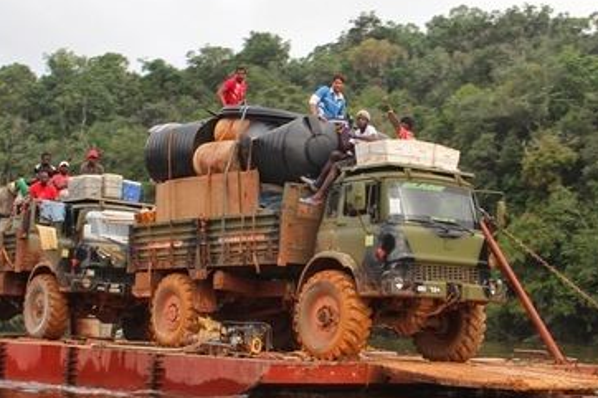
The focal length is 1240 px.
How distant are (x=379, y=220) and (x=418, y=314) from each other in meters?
1.60

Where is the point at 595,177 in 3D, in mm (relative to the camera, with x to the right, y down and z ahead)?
(13885, -1003, 57780)

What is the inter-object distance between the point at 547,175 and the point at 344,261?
138ft

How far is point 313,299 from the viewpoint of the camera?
18408 millimetres

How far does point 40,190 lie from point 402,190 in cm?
981

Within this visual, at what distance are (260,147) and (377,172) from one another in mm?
2569

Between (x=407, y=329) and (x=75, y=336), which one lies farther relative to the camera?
(x=75, y=336)

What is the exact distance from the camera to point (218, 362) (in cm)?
1739

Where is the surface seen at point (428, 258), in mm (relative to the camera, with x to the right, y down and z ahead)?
(1846, 846, 17654)

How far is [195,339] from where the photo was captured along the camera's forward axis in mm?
19906

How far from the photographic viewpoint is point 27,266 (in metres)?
25.5

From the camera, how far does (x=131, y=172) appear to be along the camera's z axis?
77.6m

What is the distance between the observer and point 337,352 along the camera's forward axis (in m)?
17.8

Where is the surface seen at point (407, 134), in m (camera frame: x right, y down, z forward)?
(1.79, -1.07, 20.53)

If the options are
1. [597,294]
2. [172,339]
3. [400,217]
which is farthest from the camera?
[597,294]

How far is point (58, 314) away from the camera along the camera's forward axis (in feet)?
80.2

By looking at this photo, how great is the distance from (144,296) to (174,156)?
2.68 meters

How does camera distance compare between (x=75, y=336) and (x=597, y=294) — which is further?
(x=597, y=294)

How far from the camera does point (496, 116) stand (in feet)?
208

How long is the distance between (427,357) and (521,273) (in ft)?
127

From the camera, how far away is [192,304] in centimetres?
2101

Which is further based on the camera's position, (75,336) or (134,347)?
(75,336)

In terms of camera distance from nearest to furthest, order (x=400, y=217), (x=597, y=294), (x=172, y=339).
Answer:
(x=400, y=217) < (x=172, y=339) < (x=597, y=294)
